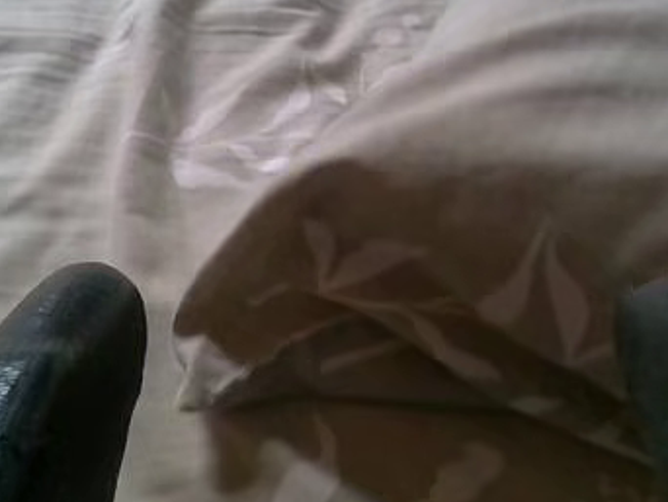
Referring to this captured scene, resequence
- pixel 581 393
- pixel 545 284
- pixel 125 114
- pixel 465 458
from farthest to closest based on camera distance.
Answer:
1. pixel 125 114
2. pixel 465 458
3. pixel 581 393
4. pixel 545 284

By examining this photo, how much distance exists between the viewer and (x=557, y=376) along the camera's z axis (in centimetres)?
26.2

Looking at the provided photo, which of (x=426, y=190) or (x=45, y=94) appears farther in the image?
(x=45, y=94)

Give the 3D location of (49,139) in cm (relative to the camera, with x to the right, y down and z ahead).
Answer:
(-14.4, -5.6, 39.9)

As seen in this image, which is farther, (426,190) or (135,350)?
(426,190)

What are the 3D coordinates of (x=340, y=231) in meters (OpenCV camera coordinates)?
(0.002, -0.006, 0.260)

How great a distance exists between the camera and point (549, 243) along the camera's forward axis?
0.772 ft

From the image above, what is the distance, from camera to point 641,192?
230 mm

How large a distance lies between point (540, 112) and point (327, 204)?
0.073 metres

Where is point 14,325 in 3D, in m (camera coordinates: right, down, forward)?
(-0.033, 0.008, 0.082)

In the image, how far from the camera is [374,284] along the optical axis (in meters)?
0.269

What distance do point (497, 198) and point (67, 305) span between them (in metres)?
0.173

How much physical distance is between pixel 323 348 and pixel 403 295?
42 mm

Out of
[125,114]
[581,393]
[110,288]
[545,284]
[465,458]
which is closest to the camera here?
[110,288]

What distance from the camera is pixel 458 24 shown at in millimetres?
310

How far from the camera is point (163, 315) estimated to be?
12.76 inches

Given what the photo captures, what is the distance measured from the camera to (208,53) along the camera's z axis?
1.450 feet

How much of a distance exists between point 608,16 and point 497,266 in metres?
0.104

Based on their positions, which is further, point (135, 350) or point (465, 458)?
point (465, 458)

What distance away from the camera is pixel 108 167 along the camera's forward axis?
385 mm

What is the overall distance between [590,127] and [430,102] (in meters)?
0.051

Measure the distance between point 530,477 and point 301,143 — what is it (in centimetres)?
20.0

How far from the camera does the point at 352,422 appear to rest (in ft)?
0.954
